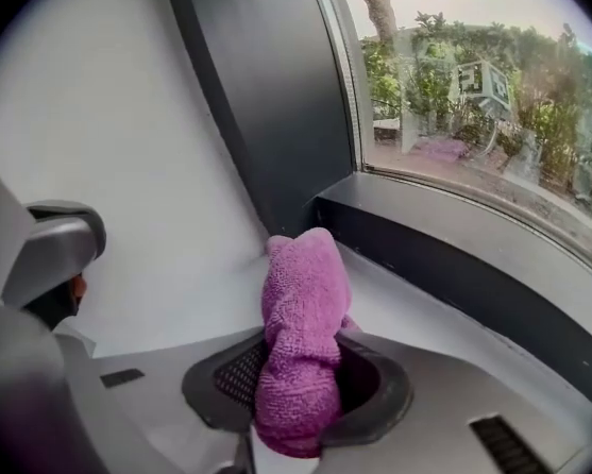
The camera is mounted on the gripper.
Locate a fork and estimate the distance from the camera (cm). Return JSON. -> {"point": null, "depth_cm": null}
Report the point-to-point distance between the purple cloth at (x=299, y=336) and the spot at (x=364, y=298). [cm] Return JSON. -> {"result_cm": 8}
